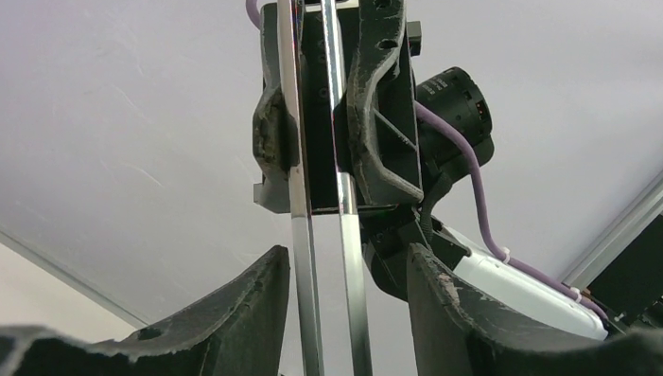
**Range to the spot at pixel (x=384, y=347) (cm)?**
71.7 cm

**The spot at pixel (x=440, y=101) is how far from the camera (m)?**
0.272 m

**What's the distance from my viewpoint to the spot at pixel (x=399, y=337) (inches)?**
28.1 in

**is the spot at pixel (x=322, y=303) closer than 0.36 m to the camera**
No

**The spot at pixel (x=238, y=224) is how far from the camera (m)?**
0.661 m

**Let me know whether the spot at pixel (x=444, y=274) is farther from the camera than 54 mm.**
Yes

